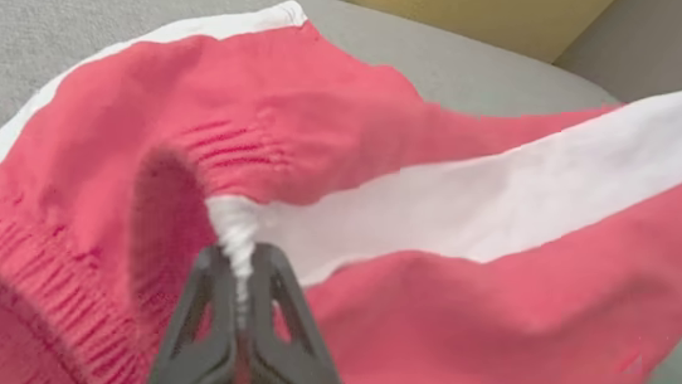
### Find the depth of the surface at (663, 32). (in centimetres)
83.5 cm.

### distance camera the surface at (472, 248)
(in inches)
7.7 in.

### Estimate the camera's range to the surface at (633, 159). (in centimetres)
24.7 cm.

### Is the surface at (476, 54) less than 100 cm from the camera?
Yes.

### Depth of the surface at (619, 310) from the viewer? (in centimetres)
20.2 cm.

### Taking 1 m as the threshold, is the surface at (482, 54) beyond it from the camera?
No.

